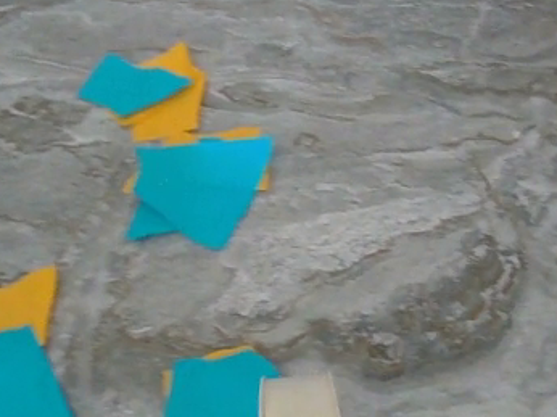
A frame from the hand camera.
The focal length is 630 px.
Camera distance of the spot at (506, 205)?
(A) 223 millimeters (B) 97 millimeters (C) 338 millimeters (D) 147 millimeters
C
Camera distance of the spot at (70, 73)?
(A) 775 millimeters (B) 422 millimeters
B
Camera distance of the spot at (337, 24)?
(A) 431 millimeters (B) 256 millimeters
A
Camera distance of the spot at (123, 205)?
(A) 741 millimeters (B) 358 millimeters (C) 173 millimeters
B
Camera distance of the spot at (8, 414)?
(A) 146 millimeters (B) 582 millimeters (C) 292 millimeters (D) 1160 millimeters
C
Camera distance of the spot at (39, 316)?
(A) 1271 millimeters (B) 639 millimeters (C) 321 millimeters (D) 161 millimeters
C
